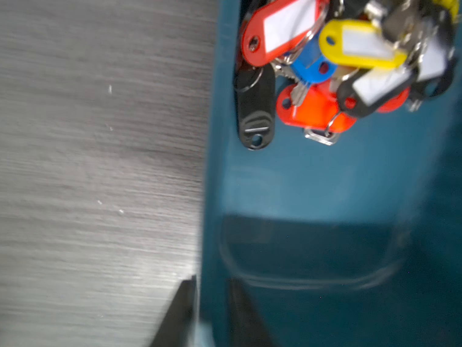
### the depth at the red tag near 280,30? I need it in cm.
9.4

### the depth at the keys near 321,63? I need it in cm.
10.3

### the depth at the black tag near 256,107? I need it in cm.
10.9

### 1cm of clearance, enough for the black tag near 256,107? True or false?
False

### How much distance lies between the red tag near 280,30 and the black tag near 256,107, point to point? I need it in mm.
33

